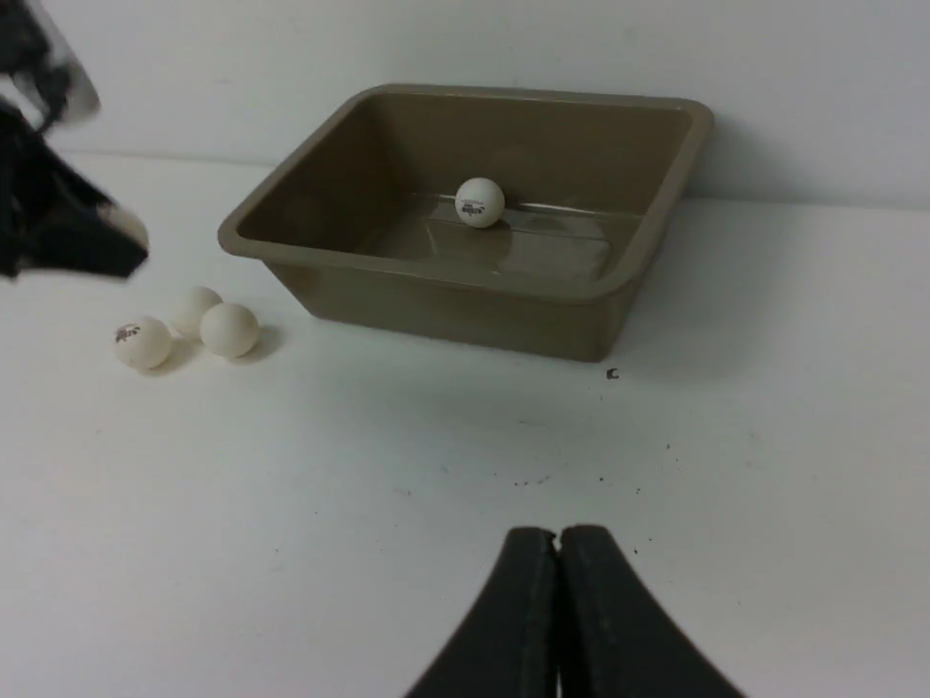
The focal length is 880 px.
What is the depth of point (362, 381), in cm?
61.4
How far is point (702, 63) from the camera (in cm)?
63.5
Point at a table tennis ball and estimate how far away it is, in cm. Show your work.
Pixel: (480, 197)
Endpoints: (462, 185), (497, 220)
Apparent span = √((497 - 462)² + (220 - 185)²) = 49 px
Actual span ≈ 4.0 cm
Distance = focal length · actual span / apparent span = 880 · 4.0 / 49 = 71.8 cm
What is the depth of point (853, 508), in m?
0.480
